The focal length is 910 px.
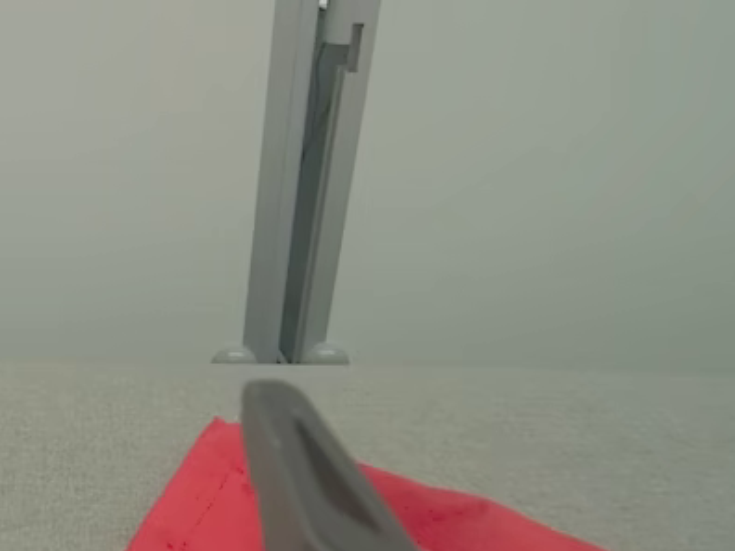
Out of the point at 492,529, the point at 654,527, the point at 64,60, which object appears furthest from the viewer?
the point at 64,60

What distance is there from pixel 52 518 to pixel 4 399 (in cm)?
10.6

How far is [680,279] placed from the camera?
83.5 cm

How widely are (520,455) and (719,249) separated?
47.7 cm

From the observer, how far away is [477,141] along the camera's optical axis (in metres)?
0.751

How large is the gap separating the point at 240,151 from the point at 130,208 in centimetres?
9.3

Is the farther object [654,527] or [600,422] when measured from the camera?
[600,422]

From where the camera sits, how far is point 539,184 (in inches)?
30.53

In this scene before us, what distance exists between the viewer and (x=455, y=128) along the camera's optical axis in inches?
29.28

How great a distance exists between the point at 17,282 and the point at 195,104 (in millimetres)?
196

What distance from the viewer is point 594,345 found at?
2.772 feet

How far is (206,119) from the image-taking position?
0.681 meters

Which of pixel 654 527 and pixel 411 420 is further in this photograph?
pixel 411 420

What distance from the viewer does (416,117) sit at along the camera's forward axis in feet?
2.406

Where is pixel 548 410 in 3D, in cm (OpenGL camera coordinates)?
(8.0, -6.3, -46.3)

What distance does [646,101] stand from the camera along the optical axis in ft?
2.520

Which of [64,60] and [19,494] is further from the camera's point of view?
[64,60]

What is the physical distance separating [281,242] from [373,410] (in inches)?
12.65

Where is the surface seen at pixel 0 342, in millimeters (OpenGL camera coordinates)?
(-291, -52, -701)

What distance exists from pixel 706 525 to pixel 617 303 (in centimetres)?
46.2

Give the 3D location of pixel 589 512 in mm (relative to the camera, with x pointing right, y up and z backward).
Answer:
(79, -89, -374)

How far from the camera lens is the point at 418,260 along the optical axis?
2.559 ft

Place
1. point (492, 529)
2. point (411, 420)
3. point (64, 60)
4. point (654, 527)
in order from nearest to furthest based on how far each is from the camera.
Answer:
point (492, 529) < point (654, 527) < point (411, 420) < point (64, 60)
